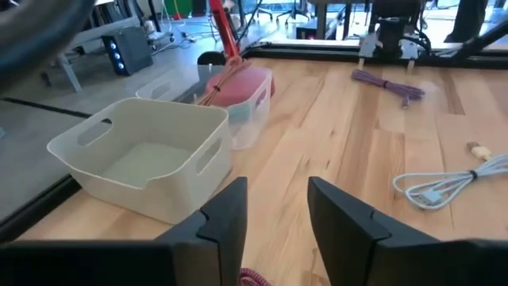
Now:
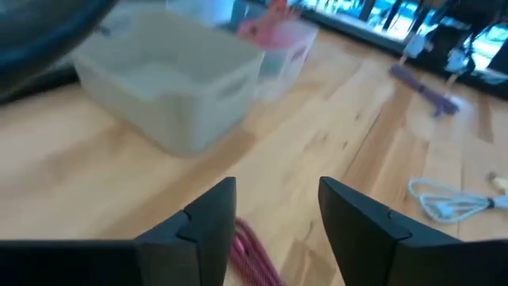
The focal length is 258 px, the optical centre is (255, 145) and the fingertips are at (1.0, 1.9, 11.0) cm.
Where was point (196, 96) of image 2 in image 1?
[179, 173]
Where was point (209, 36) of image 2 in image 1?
[178, 112]
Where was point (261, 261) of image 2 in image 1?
out of view
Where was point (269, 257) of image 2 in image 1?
out of view
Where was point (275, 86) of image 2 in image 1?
[250, 131]
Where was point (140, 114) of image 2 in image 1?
[138, 201]
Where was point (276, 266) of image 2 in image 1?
out of view
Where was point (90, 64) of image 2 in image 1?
[83, 170]
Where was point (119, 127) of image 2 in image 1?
[125, 216]
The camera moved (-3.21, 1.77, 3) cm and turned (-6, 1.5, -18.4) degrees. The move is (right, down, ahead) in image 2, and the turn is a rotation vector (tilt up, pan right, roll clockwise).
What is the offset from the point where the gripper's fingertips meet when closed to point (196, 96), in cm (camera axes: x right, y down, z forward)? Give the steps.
Match in image 1: (179, 173)
Lens distortion: small
Without the rotation = (179, 173) rotated by (6, -1.5, 18.4) degrees = (171, 120)
Parallax in x = 171 - 196 = -25 px
Pixels from centre = 171 - 255 = -84 px
Depth = (focal length * move right - pixels from centre * move ahead) / parallax = (258 * (-3.21) - (-84) * 3) / (-25) = (-828.18 - (-252)) / (-25) = -576.18 / (-25) = 23.0 cm
Right of the camera = (x - centre x) * depth / focal length = (196 - 255) * 23.0 / 258 = -5.3 cm
Down from the camera = (y - centre y) * depth / focal length = (96 - 145) * 23.0 / 258 = -4.4 cm
Offset = (right, down, depth) - fingertips = (-5.3, -4.4, 23.0) - (1.0, 1.9, 11.0) = (-6.3, -6.3, 12.0) cm
Would the fingertips close on that exact spot? no
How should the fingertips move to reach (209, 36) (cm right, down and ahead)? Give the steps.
Match in image 1: (178, 112)
Lens distortion: small
Without the rotation = (178, 112) rotated by (6, -1.5, 18.4) degrees = (188, 59)
Parallax in y = 59 - 36 = 23 px
Pixels from centre = 59 - 145 = -86 px
Depth = (focal length * move down - pixels from centre * move ahead) / parallax = (258 * 1.77 - (-86) * 3) / 23 = (456.66 - (-258)) / 23 = 714.66 / 23 = 31.1 cm
Right of the camera = (x - centre x) * depth / focal length = (209 - 255) * 31.1 / 258 = -5.5 cm
Down from the camera = (y - centre y) * depth / focal length = (36 - 145) * 31.1 / 258 = -13.1 cm
Offset = (right, down, depth) - fingertips = (-5.5, -13.1, 31.1) - (1.0, 1.9, 11.0) = (-6.5, -15.0, 20.1) cm
Would the fingertips close on that exact spot? no
